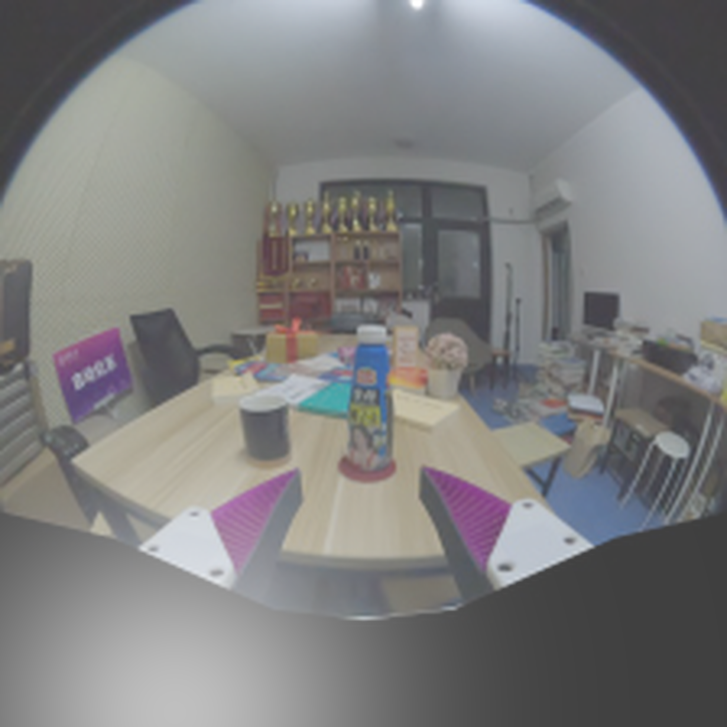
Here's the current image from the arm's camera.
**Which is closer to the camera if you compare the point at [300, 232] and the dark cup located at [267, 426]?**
the dark cup located at [267, 426]

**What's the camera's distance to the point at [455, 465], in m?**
0.426 m

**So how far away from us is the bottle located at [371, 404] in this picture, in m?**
0.389 m

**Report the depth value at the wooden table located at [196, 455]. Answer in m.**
0.417 m

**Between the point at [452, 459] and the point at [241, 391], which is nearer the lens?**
the point at [452, 459]

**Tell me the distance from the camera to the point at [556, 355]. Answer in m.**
2.062 m

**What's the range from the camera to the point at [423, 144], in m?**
2.699 m

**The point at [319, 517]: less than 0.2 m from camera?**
no

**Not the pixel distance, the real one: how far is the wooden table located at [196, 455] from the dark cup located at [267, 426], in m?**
0.168 m

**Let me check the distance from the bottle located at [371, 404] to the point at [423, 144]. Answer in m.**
3.684 m

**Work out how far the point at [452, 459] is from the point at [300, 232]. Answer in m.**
3.504 m

